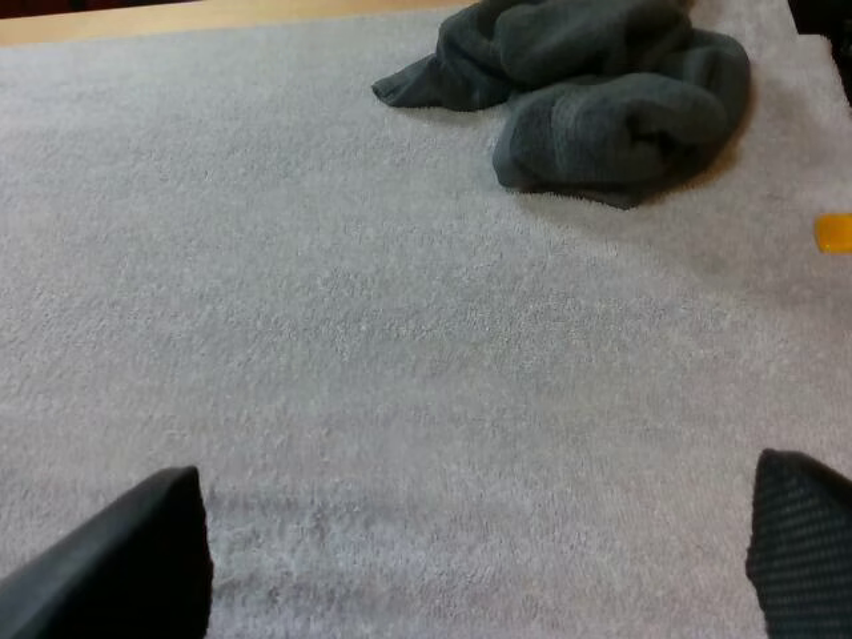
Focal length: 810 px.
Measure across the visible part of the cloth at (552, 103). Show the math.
Real size ≈ 24.0 cm
Endpoints: (389, 103), (746, 103)
Size in the image = 746 - 389 = 357 px
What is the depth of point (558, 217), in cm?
48.0
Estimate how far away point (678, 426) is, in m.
0.37
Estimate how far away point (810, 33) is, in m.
0.58
